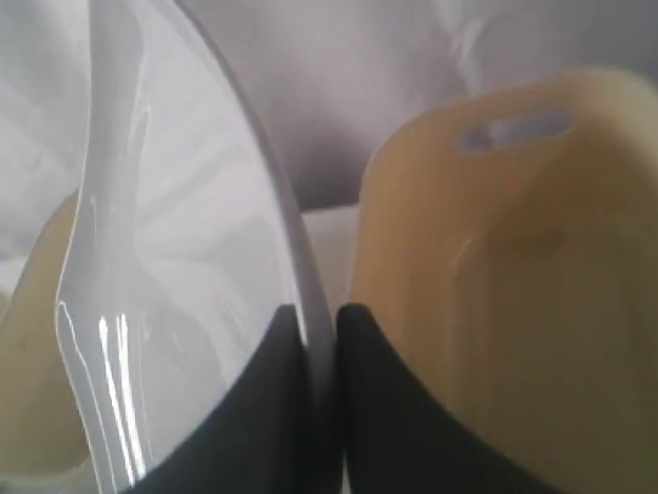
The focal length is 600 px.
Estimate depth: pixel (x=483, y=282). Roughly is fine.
50 centimetres
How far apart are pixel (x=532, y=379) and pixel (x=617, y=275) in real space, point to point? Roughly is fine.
10 centimetres
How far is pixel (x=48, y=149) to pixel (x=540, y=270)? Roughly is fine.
53 centimetres
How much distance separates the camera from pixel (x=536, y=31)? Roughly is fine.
47 centimetres
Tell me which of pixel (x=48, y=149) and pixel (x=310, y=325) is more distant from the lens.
pixel (x=48, y=149)
